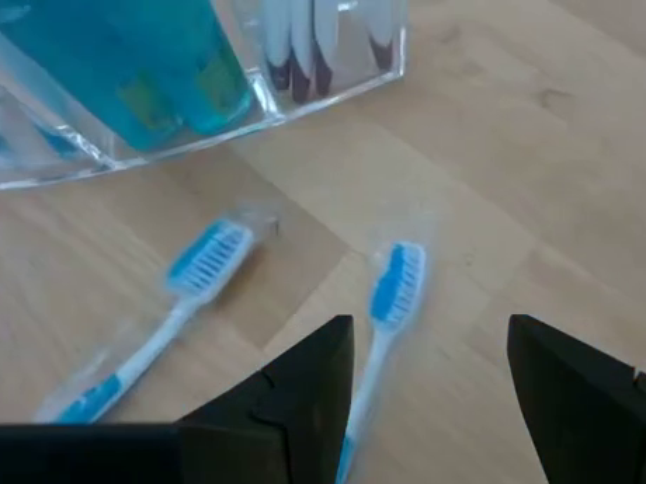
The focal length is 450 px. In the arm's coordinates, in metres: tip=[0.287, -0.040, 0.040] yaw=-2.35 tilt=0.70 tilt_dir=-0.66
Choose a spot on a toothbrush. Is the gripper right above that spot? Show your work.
Toothbrush: at (399, 292)
Spot straight below the gripper: (432, 353)
Error right in the image ≈ -0.009 m
Error up in the image ≈ 0.018 m
Image right, in the arm's axes = (cos(yaw), sin(yaw)) = (cos(-2.35), sin(-2.35)) = (-0.703, -0.711)
Image up, in the arm's axes = (-sin(yaw), cos(yaw)) = (0.711, -0.703)
Move = error right * image right + error up * image up = -0.009 * (-0.703, -0.711) + 0.018 * (0.711, -0.703) = (0.019, -0.006) m
Target = tip + move = (0.287, -0.040) + (0.019, -0.006) = (0.306, -0.046) m
Distance to move = sqrt(0.019^2 + (-0.006)^2) = 0.01992 m
Lined up (within 0.02 m)? 0.01992 < 0.02, so yes
